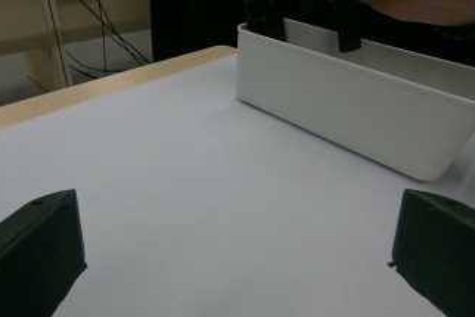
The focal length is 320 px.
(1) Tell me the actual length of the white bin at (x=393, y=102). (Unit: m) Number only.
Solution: 0.259
